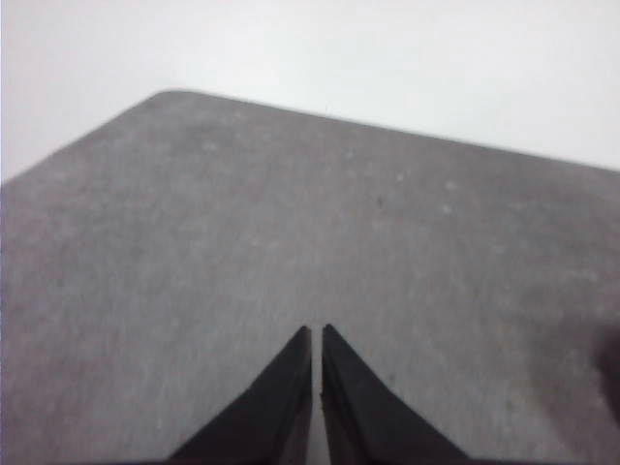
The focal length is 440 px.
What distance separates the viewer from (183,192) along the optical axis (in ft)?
1.435

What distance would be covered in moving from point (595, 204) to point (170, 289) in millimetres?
552

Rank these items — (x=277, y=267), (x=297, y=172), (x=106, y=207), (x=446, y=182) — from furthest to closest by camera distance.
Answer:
1. (x=446, y=182)
2. (x=297, y=172)
3. (x=106, y=207)
4. (x=277, y=267)

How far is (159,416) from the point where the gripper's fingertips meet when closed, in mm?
152

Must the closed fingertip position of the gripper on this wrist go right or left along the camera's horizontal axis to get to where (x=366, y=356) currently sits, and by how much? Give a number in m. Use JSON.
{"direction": "right", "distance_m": 0.032}

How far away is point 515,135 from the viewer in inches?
28.72

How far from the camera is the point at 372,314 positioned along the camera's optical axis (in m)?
0.327

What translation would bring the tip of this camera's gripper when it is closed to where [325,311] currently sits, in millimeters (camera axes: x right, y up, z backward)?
(5, -28, -198)

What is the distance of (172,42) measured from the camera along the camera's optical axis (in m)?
0.682

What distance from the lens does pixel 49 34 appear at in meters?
0.682

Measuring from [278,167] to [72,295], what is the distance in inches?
11.24

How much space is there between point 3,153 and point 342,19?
634 mm

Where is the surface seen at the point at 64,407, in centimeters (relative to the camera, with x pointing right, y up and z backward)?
(-13.0, -9.0, -22.7)

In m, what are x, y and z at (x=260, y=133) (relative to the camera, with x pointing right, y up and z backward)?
(-0.080, 0.140, -0.613)

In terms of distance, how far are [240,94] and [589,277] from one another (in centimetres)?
55.5

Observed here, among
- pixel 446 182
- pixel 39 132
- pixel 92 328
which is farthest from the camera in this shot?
pixel 39 132

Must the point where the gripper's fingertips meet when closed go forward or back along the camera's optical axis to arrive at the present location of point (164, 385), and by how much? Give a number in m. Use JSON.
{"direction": "forward", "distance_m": 0.125}

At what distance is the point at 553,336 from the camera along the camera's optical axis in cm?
34.0

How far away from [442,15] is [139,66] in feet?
1.549

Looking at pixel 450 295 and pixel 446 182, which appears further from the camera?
pixel 446 182

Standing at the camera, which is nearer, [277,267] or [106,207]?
[277,267]

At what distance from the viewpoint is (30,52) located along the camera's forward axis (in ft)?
2.285

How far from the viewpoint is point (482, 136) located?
28.88 inches

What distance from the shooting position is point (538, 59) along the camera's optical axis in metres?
0.670

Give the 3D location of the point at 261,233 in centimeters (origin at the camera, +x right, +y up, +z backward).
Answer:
(-5.1, -0.1, -39.6)

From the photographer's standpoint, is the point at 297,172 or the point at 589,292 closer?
the point at 589,292

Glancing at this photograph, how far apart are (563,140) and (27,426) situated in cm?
79.1
